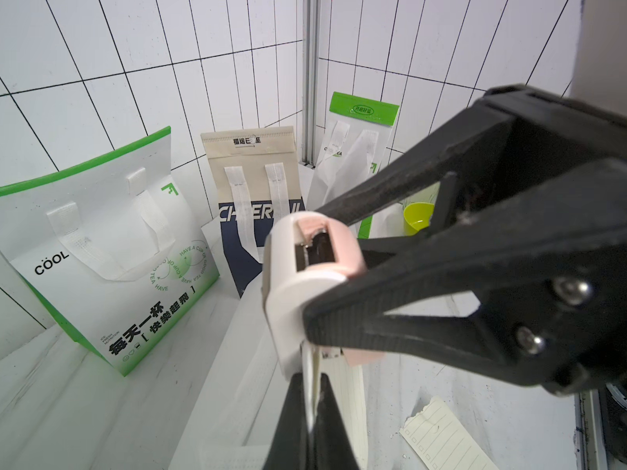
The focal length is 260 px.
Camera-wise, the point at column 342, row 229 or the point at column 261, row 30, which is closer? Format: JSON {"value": "point at column 342, row 229"}
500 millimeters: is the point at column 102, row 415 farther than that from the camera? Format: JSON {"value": false}
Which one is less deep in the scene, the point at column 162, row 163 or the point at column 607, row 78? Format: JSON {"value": "point at column 607, row 78"}
